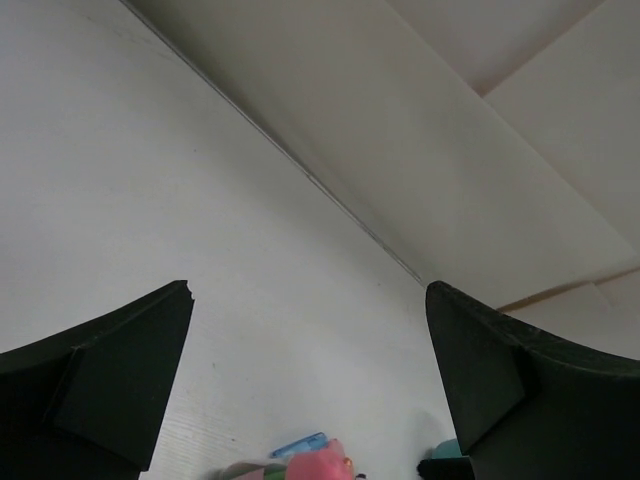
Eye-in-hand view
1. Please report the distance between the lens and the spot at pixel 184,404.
354 mm
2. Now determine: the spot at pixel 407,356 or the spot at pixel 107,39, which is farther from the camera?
the spot at pixel 407,356
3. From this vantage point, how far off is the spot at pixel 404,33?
574 mm
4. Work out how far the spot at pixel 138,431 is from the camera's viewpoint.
107 mm
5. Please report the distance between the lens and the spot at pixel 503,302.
1029 mm
